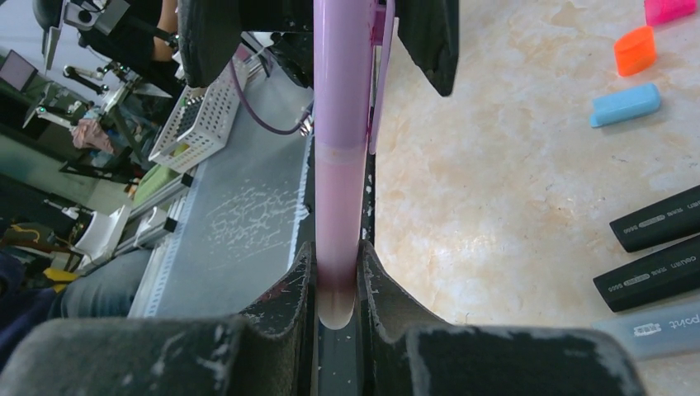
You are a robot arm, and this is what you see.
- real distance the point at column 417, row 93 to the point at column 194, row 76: 16 inches
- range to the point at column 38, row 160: 154 inches
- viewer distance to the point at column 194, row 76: 4 inches
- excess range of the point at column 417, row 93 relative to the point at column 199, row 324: 17 inches
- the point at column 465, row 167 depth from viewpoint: 14 inches
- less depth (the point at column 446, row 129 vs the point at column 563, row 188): the point at column 563, row 188
